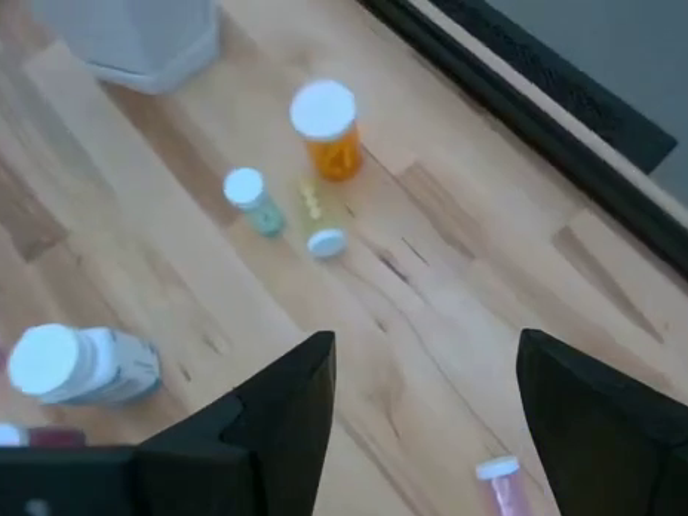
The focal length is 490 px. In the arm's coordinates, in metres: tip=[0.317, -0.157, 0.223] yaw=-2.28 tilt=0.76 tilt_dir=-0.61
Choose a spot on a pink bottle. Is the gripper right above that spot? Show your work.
Pink bottle: pixel (500, 490)
Where the gripper would land: (429, 430)
Gap right in the image: about 0.043 m
Gap up in the image: about -0.036 m
Image right, in the arm's axes = (cos(yaw), sin(yaw)) = (cos(-2.28), sin(-2.28)) = (-0.651, -0.759)
Image up, in the arm's axes = (-sin(yaw), cos(yaw)) = (0.759, -0.651)
Move = gap right * image right + gap up * image up = 0.043 * (-0.651, -0.759) + (-0.036) * (0.759, -0.651) = (-0.055, -0.009) m
Goal = tip + move = (0.317, -0.157) + (-0.055, -0.009) = (0.262, -0.166) m
Length of the move = sqrt((-0.055)^2 + (-0.009)^2) = 0.056 m
Lined up (within 0.02 m)? 0.056 >= 0.02, so no
